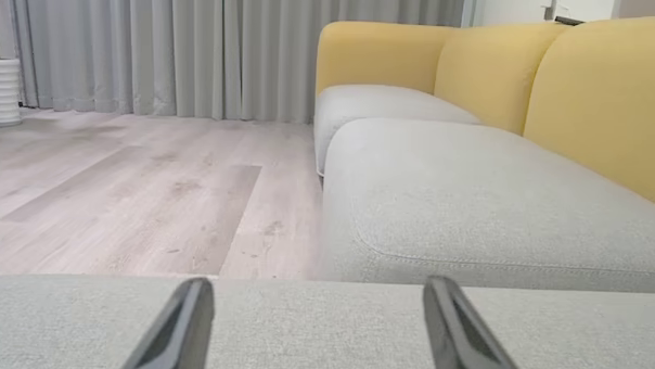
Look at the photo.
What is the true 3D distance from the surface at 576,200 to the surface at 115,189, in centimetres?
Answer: 160.2 centimetres
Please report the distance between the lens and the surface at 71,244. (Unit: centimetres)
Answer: 140.1 centimetres
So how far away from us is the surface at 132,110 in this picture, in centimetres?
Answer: 359.3 centimetres
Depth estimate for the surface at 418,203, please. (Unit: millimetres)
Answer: 759 millimetres
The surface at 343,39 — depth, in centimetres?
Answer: 280.9 centimetres
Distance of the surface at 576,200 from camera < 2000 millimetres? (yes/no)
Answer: yes
